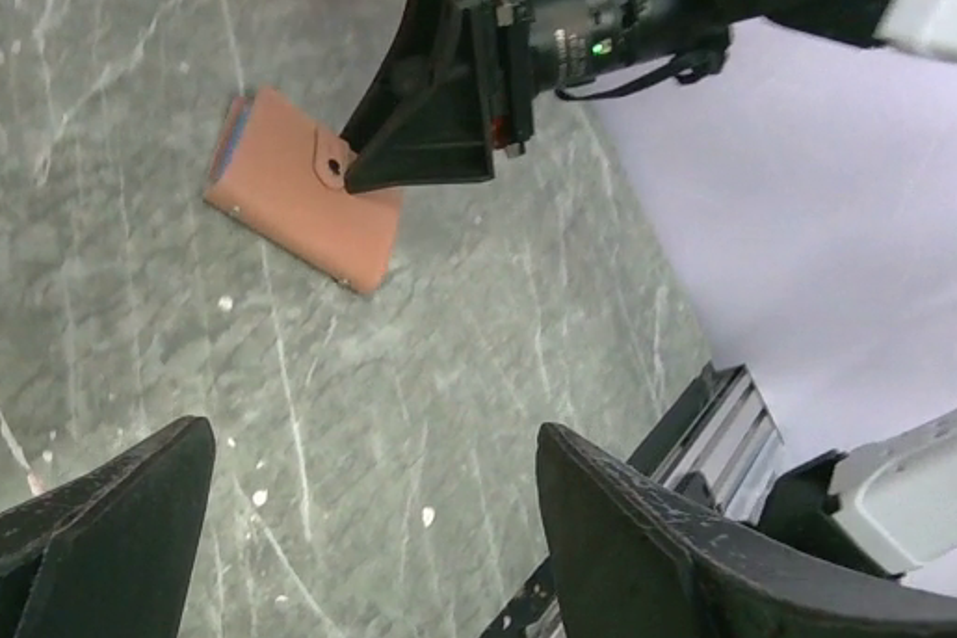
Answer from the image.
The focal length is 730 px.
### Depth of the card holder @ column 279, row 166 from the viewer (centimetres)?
The depth is 38.0 cm.

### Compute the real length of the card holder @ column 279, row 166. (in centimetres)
That's around 11.3 cm.

